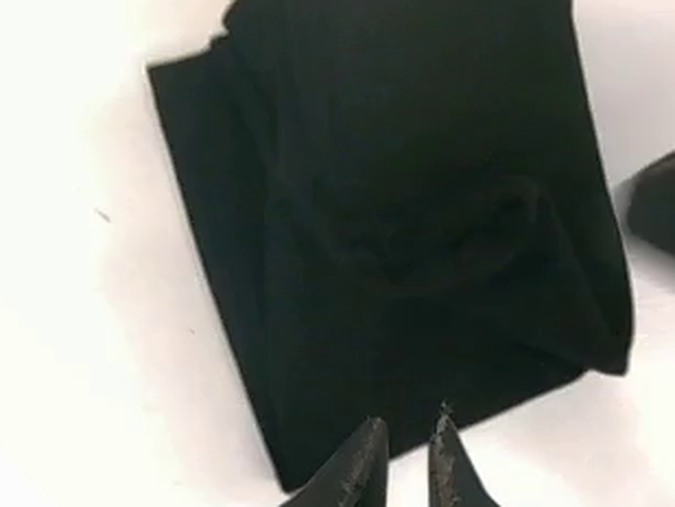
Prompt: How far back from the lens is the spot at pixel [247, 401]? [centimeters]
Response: about 33.5 cm

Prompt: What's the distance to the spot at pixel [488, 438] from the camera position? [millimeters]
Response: about 364 mm

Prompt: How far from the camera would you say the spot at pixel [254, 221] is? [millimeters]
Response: about 325 mm

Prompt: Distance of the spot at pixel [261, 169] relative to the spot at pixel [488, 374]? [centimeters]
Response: about 12.2 cm

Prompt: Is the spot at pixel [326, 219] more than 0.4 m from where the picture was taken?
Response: no

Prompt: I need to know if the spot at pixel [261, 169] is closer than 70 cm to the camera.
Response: yes

